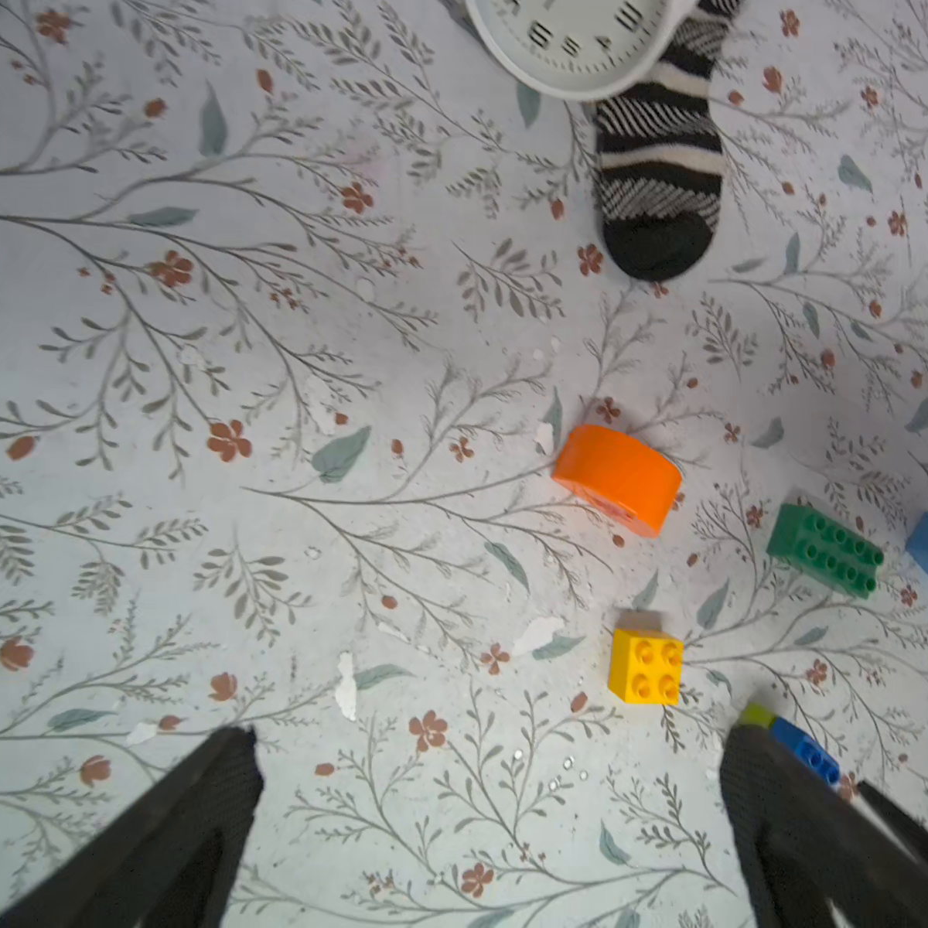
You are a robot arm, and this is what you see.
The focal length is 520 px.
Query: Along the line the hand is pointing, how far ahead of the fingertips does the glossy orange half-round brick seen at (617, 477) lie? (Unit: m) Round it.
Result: 0.16 m
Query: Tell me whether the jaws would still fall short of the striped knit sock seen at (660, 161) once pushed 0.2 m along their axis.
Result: yes
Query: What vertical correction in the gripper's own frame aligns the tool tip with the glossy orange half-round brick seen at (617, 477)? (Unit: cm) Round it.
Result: down 3 cm
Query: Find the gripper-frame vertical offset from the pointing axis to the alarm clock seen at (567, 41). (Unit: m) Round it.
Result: up 0.14 m
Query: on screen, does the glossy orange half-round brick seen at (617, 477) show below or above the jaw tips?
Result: above
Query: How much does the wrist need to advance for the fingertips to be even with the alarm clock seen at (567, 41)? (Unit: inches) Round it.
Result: 10 in
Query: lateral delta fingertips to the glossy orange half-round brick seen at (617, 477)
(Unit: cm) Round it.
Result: right 6 cm
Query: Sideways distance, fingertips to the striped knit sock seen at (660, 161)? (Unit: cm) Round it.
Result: right 9 cm
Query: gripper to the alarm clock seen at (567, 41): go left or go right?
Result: right
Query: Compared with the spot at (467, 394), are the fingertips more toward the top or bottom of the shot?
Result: bottom
